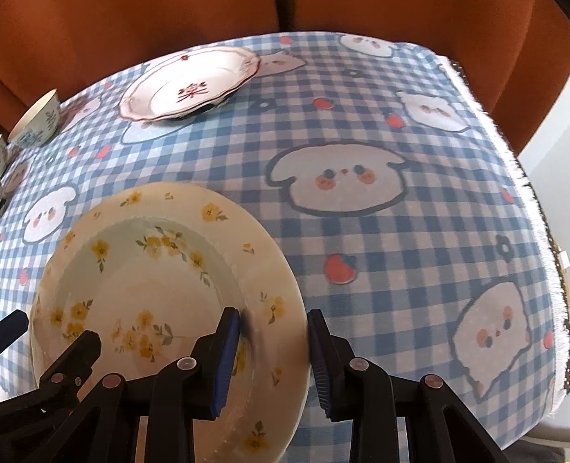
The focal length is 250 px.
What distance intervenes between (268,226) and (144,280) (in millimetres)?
95

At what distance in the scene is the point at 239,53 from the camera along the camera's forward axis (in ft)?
0.880

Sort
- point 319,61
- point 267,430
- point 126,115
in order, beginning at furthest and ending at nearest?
point 319,61 → point 126,115 → point 267,430

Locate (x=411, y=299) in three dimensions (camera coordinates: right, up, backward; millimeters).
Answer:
(90, -46, -158)

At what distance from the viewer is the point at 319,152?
21.7 centimetres

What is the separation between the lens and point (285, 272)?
11.2 cm

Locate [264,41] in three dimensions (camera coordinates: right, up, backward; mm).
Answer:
(-28, 314, -328)

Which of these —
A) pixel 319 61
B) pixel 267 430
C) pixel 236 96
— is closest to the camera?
pixel 267 430

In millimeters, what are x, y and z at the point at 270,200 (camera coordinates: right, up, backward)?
(-11, 24, -195)

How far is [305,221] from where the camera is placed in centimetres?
18.6

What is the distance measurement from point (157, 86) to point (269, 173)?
0.763 feet

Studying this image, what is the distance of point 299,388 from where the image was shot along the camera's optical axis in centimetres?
8.6

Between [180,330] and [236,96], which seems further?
[236,96]

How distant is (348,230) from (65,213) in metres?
0.295

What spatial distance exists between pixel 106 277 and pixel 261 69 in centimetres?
31.5

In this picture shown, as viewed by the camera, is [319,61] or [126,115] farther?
[319,61]

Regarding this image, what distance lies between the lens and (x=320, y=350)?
84 mm

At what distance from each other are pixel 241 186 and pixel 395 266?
13.5cm

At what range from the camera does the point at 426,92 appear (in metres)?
0.278

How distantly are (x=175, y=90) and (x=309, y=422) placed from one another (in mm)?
378

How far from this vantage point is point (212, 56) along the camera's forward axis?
0.282 metres

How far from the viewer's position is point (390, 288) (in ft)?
0.533
